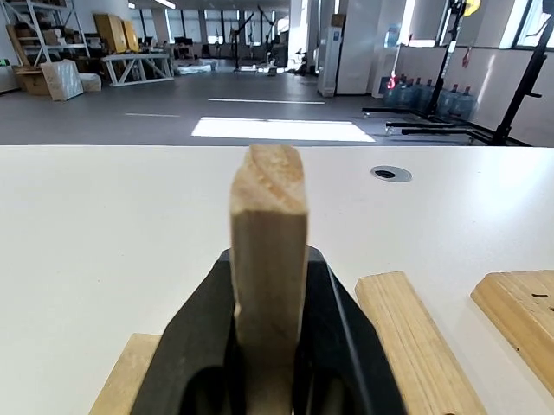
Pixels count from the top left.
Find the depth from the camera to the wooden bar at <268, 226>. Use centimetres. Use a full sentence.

From the look of it, the wooden bar at <268, 226> is 5.8 cm from the camera.

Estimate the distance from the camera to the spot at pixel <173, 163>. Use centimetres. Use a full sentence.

Looking through the camera, the spot at pixel <173, 163> is about 38.8 cm away.

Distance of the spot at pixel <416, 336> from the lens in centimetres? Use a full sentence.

The spot at pixel <416, 336> lies at roughly 14.7 cm from the camera.

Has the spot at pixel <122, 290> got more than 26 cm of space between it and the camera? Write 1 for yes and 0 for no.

0

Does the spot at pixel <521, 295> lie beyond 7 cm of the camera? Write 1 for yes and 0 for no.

1

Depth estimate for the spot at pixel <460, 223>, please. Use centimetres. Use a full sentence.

The spot at pixel <460, 223> appears at a camera distance of 28.3 cm.

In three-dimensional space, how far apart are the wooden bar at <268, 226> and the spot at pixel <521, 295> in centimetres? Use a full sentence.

The straight-line distance between the wooden bar at <268, 226> and the spot at pixel <521, 295> is 20.6 cm.

